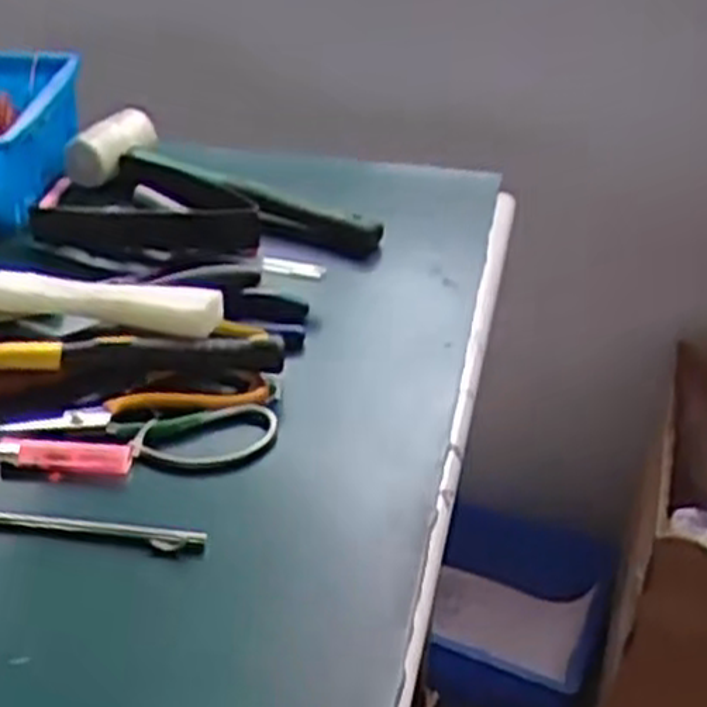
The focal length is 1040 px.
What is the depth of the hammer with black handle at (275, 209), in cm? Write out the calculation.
Edges: (68, 144), (384, 229)
True span ≈ 26.5 cm
Span in pixels = √((384 − 68)² + (229 − 144)²) = 327 px
Depth = focal length × true span / span in pixels = 1040 × 26.5 / 327 = 84.3 cm
